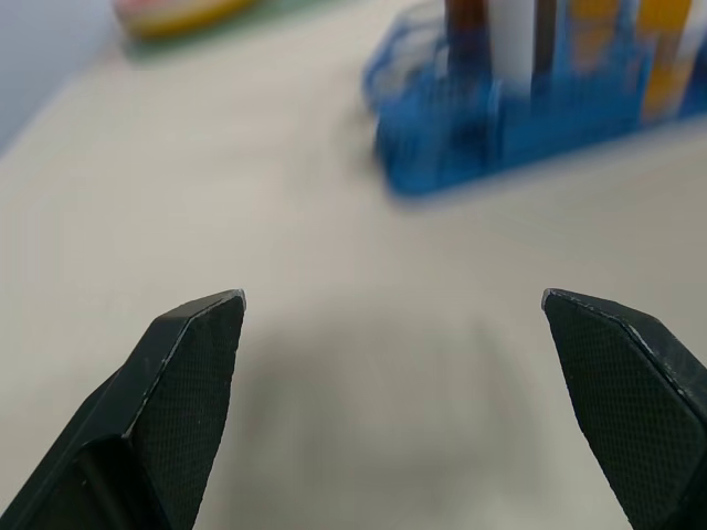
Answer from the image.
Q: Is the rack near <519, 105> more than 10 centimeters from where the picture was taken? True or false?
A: true
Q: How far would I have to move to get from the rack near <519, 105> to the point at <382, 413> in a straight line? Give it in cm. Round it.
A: 15 centimeters
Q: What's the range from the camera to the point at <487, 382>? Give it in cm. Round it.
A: 14 centimeters
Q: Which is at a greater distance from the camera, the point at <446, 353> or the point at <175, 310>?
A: the point at <446, 353>
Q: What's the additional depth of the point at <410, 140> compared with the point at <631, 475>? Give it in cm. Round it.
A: 14 centimeters
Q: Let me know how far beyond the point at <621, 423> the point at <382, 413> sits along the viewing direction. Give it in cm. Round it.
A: 7 centimeters
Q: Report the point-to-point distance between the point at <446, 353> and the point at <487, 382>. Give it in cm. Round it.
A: 2 centimeters
